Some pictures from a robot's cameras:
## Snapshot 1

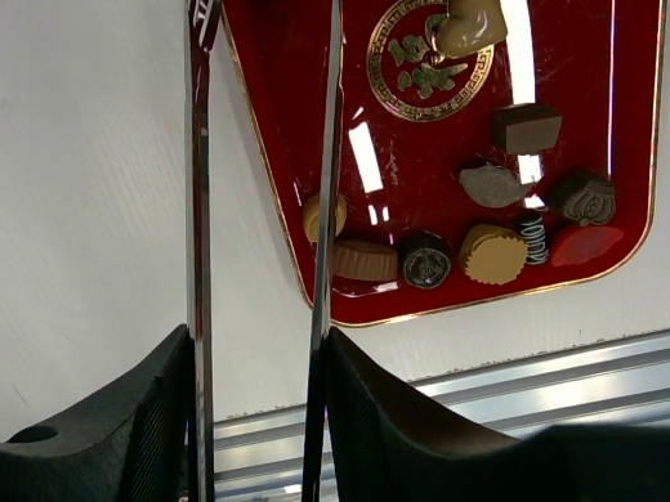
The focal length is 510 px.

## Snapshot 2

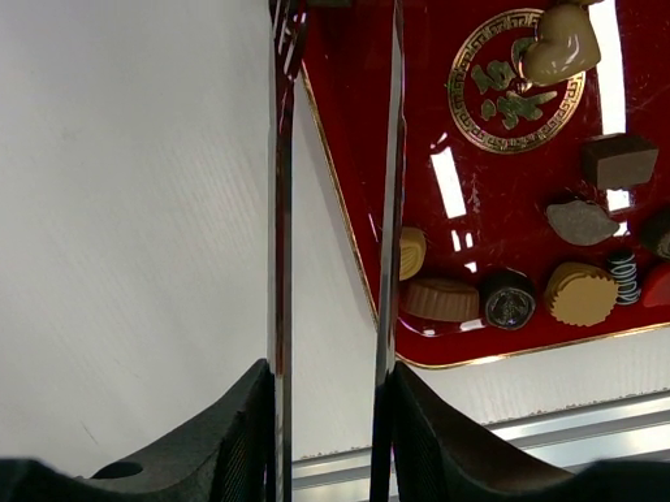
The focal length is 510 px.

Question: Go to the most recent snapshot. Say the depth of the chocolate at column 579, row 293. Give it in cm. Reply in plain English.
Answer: Close to 23.2 cm.

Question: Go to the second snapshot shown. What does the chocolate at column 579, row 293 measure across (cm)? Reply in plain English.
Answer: It's about 3.1 cm across.

